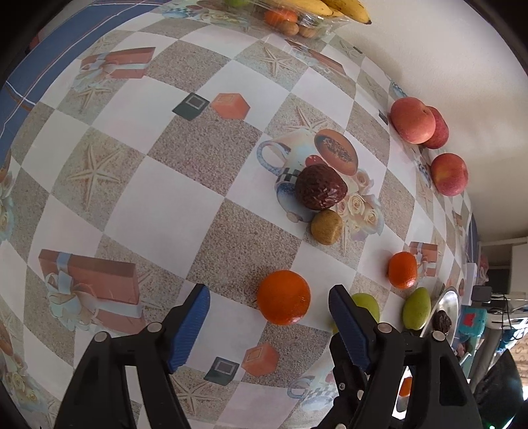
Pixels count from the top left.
### Would you say the orange located at (283, 295) is wider than 20 mm?
yep

### Moving the orange located at (283, 295) toward the green pear located at (416, 307): is that a move to the left or to the right in this view?
right

### Which is it for the green pear located at (416, 307) to reach the orange located at (283, 295): farther from the camera, or closer to it?
closer

